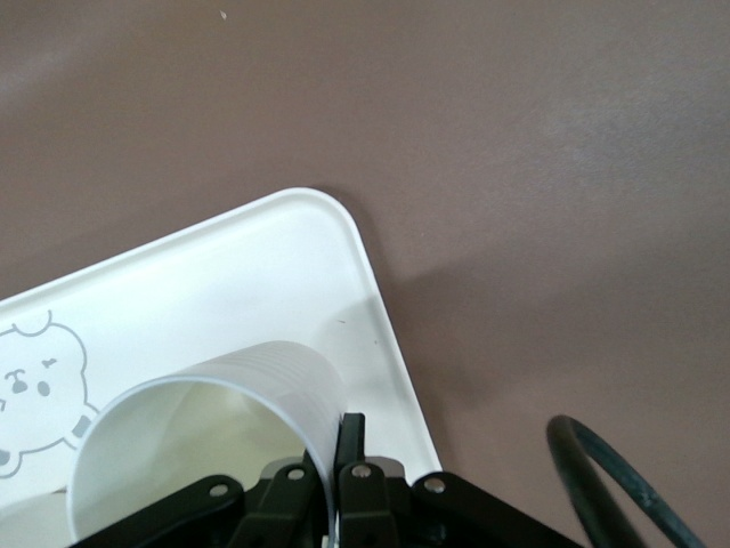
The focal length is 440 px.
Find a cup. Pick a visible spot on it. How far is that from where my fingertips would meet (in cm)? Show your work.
Where the fingertips would meet: pixel (338, 436), depth ≈ 16.4 cm
Cup: pixel (244, 410), depth ≈ 20.5 cm
Ahead = object depth − fingertip depth = 20.5 − 16.4 = 4.1 cm
Right of the fingertips ≈ -4.6 cm
Down from the fingertips ≈ 0.3 cm
Total distance = √(ahead² + right² + down²) = √(4.1² + (-4.6)² + 0.3²) = 6.2 cm
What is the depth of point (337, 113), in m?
0.242
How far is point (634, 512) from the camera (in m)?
0.224
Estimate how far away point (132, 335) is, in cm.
26.5
